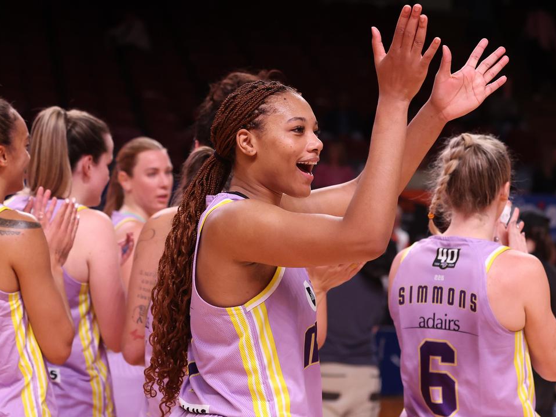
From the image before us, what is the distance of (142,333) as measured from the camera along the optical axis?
287 centimetres

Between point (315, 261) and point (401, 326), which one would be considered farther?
point (401, 326)

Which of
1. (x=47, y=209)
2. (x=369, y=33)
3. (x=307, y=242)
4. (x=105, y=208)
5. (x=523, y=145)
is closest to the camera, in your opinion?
(x=307, y=242)

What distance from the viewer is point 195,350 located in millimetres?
2002

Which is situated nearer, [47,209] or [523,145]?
[47,209]

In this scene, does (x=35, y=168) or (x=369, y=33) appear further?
(x=369, y=33)

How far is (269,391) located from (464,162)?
125 centimetres

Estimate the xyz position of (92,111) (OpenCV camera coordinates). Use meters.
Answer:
(-2.59, -1.36, 10.82)

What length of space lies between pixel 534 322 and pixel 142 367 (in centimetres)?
159

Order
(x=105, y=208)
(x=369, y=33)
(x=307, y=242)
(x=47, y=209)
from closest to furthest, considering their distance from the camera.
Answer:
(x=307, y=242)
(x=47, y=209)
(x=105, y=208)
(x=369, y=33)

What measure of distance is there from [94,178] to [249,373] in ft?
5.12

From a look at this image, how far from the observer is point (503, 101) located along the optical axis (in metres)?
12.7

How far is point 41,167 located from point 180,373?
51.2 inches

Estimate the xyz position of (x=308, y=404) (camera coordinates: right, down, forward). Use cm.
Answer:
(8, 51, 202)

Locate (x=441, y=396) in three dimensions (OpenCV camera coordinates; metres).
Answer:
(0.55, 0.64, 2.63)

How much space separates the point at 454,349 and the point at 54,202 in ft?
4.77

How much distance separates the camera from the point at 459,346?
2607mm

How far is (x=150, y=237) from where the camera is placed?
9.29 ft

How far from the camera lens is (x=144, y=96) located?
11.8 m

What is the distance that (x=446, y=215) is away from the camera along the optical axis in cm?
291

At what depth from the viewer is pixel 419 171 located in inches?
401

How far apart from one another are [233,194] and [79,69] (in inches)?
417

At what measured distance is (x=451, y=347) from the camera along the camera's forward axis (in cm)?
262
